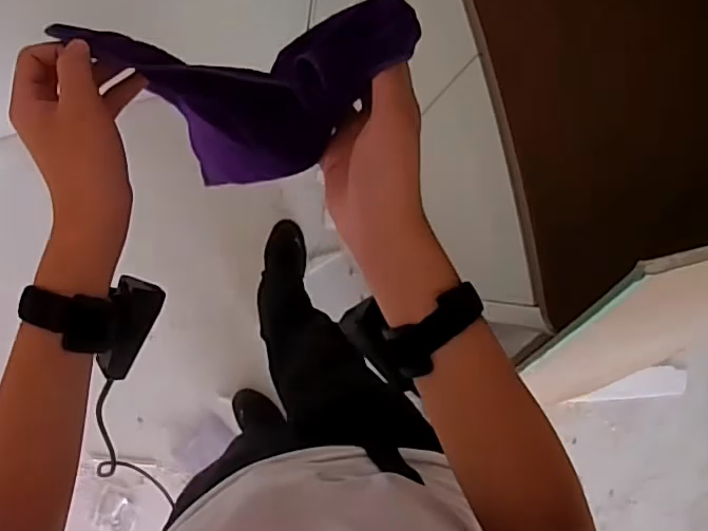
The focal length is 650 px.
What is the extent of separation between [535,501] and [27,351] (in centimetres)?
34.2

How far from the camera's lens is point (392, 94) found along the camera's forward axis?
0.414 metres

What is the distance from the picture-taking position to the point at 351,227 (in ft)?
1.372

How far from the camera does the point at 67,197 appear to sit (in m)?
0.367

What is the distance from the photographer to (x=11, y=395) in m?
0.363

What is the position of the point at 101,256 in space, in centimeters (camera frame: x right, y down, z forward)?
(-15.6, -0.6, 38.3)

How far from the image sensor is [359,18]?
44.6 centimetres

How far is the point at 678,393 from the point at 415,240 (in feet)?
5.038

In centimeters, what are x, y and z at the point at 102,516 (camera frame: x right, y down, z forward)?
(-59.6, 61.4, 141.0)

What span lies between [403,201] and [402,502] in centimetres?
20.3

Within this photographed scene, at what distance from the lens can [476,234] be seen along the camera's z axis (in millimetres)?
690

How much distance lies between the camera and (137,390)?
1.441m

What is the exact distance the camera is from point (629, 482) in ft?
5.165

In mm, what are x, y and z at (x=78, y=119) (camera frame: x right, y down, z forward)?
(-163, -90, 360)

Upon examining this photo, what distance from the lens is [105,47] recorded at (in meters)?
0.398
